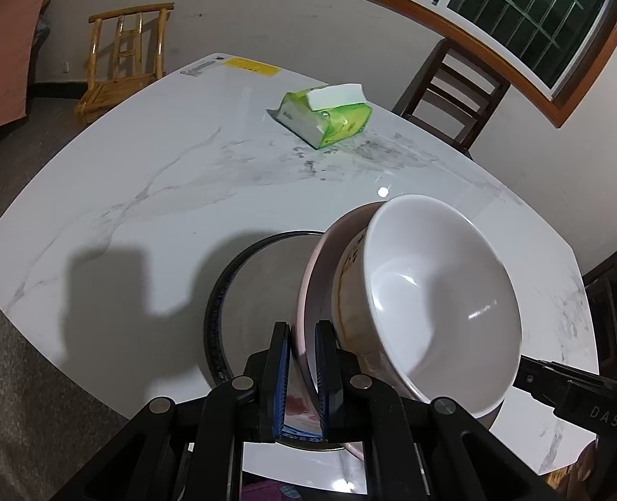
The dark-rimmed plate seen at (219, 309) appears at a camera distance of 7.6 inches.
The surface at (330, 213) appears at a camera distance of 13.2 inches.
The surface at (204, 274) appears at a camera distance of 9.7 inches.
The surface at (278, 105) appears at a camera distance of 17.8 inches.
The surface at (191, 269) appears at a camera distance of 9.7 inches.
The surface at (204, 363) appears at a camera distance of 8.0 inches.
